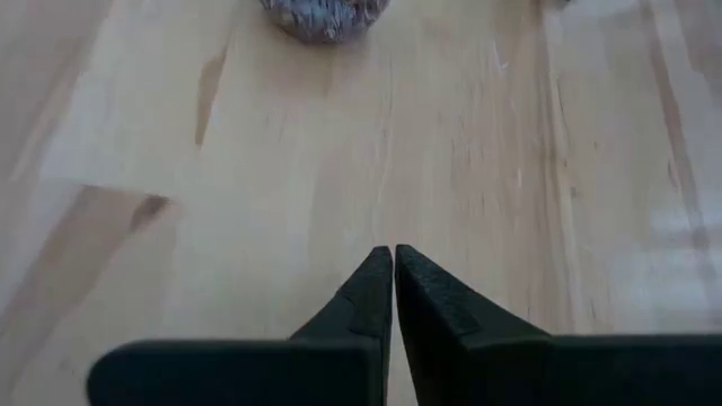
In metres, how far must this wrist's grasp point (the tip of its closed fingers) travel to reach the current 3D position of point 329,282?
0.031

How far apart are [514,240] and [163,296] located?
0.141 m

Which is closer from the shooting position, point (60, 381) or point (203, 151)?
point (60, 381)

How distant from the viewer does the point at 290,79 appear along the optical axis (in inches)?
5.91

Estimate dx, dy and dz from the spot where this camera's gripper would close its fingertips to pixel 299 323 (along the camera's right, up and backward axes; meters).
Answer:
(-0.031, -0.022, -0.014)

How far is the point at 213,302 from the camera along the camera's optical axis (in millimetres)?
116

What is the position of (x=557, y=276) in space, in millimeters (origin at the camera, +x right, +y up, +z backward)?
(91, -34, -166)

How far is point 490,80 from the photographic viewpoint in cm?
19.0

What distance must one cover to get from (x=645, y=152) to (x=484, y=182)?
4.95 inches

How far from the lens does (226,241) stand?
12.3 centimetres

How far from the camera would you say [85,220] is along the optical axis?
4.39 inches

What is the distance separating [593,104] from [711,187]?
0.098 metres

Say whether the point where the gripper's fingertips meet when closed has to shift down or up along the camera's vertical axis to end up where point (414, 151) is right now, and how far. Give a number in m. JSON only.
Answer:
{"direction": "up", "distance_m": 0.041}

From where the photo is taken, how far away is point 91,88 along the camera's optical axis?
0.406 feet

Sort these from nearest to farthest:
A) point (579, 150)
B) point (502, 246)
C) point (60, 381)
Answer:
point (60, 381) < point (502, 246) < point (579, 150)

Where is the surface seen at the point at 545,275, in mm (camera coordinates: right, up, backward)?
(84, -33, -164)

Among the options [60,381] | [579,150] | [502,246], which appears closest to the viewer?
[60,381]

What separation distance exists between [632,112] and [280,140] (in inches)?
8.64

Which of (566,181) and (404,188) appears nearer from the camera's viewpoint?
(404,188)

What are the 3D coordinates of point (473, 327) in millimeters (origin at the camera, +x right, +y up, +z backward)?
(19, -21, -60)

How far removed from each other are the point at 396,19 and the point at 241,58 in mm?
81

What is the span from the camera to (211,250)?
12.1cm

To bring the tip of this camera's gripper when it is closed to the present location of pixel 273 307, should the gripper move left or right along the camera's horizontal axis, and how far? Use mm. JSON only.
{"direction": "left", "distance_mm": 39}

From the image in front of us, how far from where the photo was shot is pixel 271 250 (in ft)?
0.417

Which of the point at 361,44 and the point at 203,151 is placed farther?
the point at 361,44

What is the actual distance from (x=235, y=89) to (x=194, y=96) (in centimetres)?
1.5

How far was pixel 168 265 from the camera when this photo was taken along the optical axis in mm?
115
